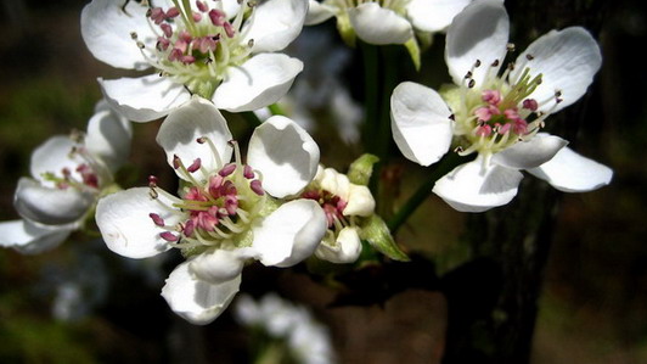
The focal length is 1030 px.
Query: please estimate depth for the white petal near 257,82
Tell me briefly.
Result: The depth of the white petal near 257,82 is 0.134 m.
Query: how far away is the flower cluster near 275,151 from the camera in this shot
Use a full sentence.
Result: The range from the camera to the flower cluster near 275,151 is 0.128 m.
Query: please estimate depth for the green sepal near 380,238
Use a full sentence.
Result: The distance between the lens and the green sepal near 380,238 is 0.127 m.
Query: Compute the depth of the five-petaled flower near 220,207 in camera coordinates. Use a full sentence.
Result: Looking through the camera, the five-petaled flower near 220,207 is about 0.130 m away.
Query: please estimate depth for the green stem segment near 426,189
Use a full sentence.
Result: The green stem segment near 426,189 is at a depth of 0.132 m.
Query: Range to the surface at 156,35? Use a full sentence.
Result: Seen from the camera, the surface at 156,35 lies at a depth of 0.146 m.
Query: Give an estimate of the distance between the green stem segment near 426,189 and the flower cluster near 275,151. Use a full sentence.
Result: The actual distance between the green stem segment near 426,189 and the flower cluster near 275,151 is close to 0.020 m.
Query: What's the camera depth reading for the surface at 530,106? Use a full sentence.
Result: The surface at 530,106 appears at a camera distance of 0.133 m.
